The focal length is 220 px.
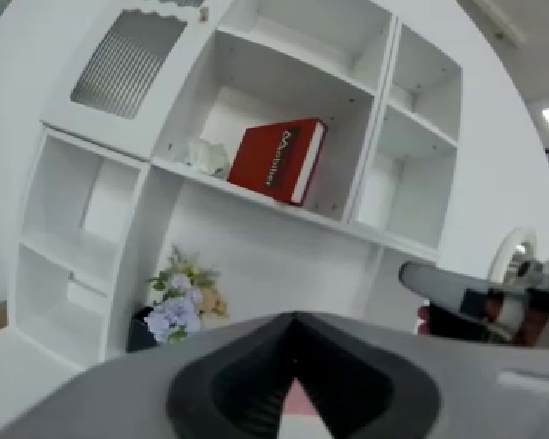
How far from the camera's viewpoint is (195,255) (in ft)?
2.137

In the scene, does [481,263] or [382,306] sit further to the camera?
[481,263]

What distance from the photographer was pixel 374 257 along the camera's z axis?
2.457 feet

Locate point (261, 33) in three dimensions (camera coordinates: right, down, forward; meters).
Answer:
(-0.049, -0.648, 0.634)

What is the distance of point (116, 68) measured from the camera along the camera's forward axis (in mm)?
355

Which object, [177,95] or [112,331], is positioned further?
[112,331]

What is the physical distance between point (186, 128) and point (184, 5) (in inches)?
11.55

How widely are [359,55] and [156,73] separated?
26.83 inches

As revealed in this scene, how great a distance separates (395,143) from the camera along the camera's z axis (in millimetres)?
627

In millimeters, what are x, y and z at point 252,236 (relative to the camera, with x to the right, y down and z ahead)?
(-65, 52, 676)

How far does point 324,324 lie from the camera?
93mm

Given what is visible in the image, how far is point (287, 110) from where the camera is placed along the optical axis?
2.182ft

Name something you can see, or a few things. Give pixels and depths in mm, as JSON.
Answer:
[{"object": "red book", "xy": [281, 160], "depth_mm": 445}]

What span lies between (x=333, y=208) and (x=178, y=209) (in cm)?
43.9

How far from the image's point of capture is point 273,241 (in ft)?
2.254

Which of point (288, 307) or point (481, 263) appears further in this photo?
point (481, 263)

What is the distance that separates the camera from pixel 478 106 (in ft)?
2.620

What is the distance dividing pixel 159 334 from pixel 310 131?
0.570 m
